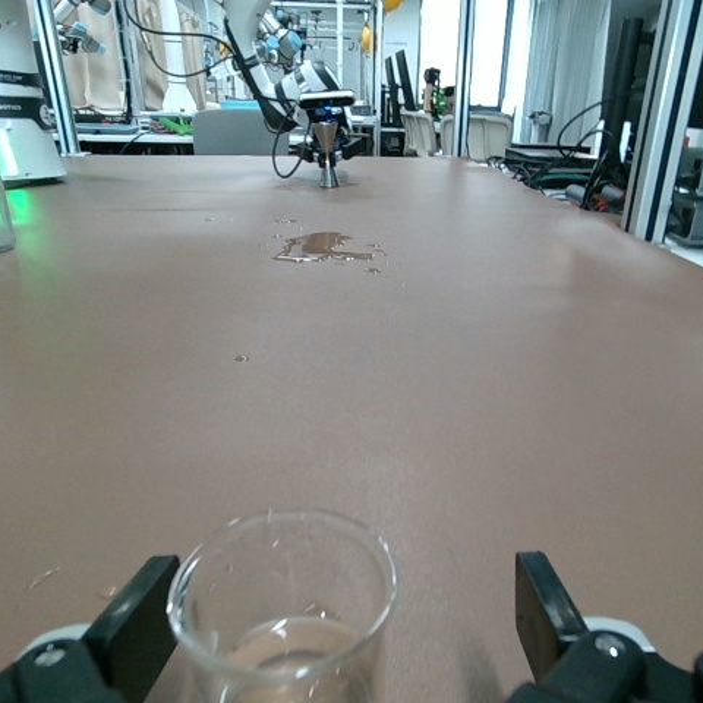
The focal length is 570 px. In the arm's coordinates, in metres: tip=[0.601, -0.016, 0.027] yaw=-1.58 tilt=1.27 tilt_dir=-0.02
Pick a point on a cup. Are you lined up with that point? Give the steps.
Cup: pixel (283, 601)
Spot straight below the gripper: (350, 629)
Error right in the image: about -0.021 m
Error up in the image: about 0.006 m
Image right, in the arm's axes = (cos(yaw), sin(yaw)) = (cos(-1.58), sin(-1.58)) = (-0.009, -1.000)
Image up, in the arm's axes = (-sin(yaw), cos(yaw)) = (1.000, -0.009)
Move = error right * image right + error up * image up = -0.021 * (-0.009, -1.000) + 0.006 * (1.000, -0.009) = (0.006, 0.021) m
New position = tip + move = (0.601, -0.016) + (0.006, 0.021) = (0.607, 0.005) m
Length of the move = sqrt(0.006^2 + 0.021^2) = 0.022 m
Lined up (within 0.02 m)? 0.022 >= 0.02, so no
